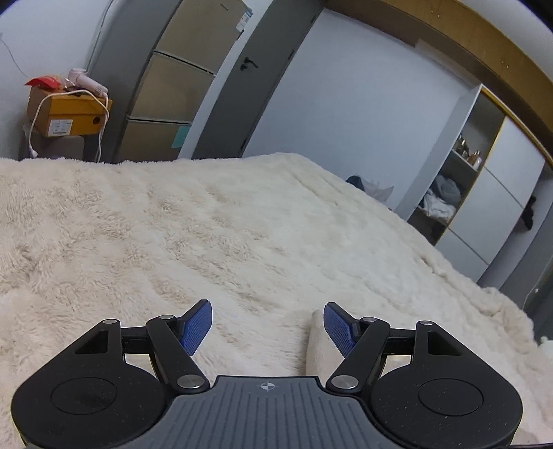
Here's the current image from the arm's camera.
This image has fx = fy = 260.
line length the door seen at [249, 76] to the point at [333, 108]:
85 centimetres
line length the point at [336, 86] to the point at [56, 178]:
256 centimetres
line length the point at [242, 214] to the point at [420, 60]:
258 centimetres
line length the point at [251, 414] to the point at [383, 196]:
234 centimetres
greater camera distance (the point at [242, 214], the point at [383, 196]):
the point at [383, 196]
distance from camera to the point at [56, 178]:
30 centimetres
